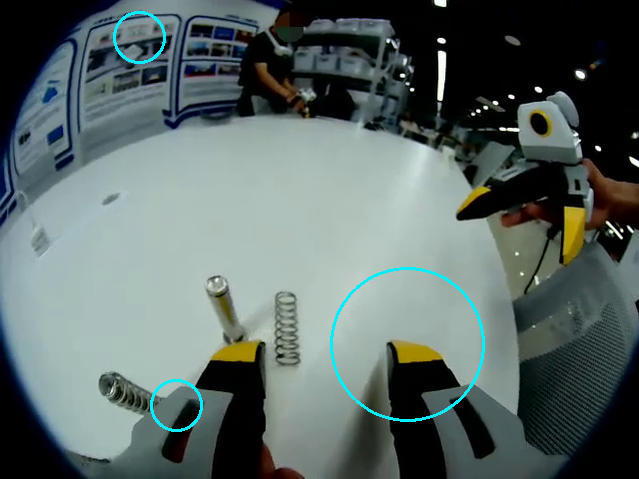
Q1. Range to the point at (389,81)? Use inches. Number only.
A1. 91.7

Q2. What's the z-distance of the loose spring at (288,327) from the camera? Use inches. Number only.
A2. 5.4

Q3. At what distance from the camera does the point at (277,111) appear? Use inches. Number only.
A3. 47.6

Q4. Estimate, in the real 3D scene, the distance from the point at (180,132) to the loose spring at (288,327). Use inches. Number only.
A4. 35.1

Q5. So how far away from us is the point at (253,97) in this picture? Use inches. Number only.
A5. 40.2

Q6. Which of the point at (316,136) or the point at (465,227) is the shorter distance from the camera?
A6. point at (465,227)

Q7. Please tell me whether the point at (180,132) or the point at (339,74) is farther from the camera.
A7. point at (339,74)

